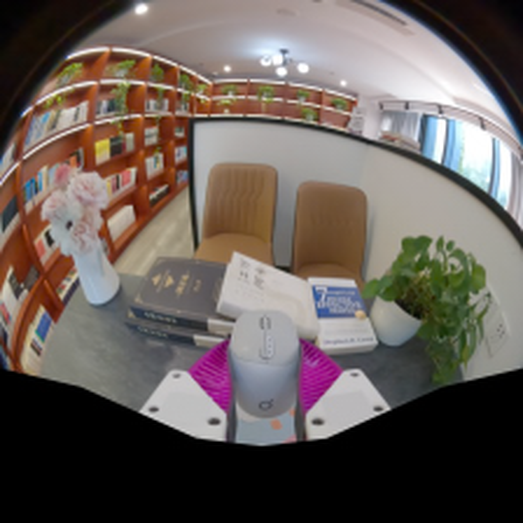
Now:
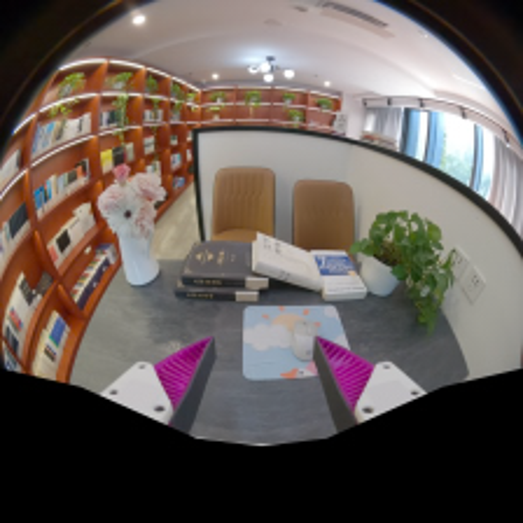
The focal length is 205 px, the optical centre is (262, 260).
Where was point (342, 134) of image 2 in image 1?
[358, 132]
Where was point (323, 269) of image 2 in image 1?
[321, 308]
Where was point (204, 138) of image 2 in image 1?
[201, 129]
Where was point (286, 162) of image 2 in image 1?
[291, 159]
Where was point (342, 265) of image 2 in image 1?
[347, 301]
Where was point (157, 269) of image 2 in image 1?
[116, 287]
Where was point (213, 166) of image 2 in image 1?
[209, 161]
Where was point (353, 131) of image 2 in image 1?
[370, 132]
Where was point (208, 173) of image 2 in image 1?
[204, 168]
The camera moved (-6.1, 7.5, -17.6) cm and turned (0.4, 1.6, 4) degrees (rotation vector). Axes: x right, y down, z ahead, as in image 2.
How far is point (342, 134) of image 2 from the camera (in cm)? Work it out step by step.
Match in image 1: (358, 132)
Lens distortion: too large to triangulate
Depth by eye ≈ 120.1 cm
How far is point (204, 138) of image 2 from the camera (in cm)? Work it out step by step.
Match in image 1: (201, 129)
Lens distortion: too large to triangulate
Depth by eye ≈ 120.1 cm
